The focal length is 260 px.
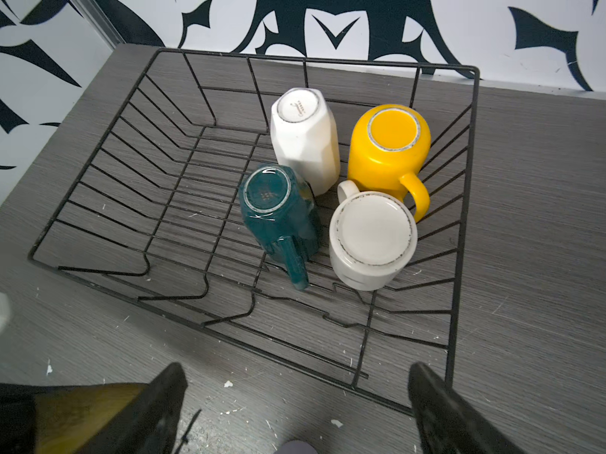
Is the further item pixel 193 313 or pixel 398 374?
pixel 193 313

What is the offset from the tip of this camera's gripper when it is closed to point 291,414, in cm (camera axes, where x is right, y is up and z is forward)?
(-1.0, -15.2, 19.9)

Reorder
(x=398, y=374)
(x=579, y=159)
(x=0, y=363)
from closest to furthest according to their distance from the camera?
1. (x=398, y=374)
2. (x=579, y=159)
3. (x=0, y=363)

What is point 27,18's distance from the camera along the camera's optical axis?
0.520m

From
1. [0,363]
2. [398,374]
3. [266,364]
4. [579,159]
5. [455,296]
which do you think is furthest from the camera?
[0,363]

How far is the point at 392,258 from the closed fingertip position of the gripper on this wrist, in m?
0.163

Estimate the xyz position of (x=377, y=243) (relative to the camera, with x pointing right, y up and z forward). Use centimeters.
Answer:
(6.9, -1.5, 23.9)

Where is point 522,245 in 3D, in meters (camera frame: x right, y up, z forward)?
(0.272, -0.021, 0.321)

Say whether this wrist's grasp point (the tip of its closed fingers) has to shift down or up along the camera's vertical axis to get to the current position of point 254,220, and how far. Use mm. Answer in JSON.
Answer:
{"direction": "up", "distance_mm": 57}

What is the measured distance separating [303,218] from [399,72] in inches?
15.45

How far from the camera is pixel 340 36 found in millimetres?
467

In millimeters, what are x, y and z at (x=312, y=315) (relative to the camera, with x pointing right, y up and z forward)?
(12, -108, 328)

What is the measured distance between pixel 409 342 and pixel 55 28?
91.7cm

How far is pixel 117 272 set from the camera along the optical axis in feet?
1.271

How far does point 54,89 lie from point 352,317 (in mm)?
813

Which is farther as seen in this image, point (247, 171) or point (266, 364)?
point (247, 171)

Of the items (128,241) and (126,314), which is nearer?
(126,314)

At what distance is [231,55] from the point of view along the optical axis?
0.362 m

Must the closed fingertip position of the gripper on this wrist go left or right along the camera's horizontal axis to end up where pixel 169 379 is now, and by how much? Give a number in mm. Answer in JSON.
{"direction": "left", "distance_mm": 38}

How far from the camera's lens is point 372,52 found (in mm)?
470

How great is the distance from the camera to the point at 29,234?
461 mm

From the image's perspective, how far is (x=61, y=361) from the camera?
36.2 cm

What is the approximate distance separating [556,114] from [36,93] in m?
0.994

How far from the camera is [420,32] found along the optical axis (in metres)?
0.419

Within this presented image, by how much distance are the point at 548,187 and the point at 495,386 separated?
0.814 ft

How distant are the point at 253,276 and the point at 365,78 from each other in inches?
14.90

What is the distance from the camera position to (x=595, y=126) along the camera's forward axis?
0.362m
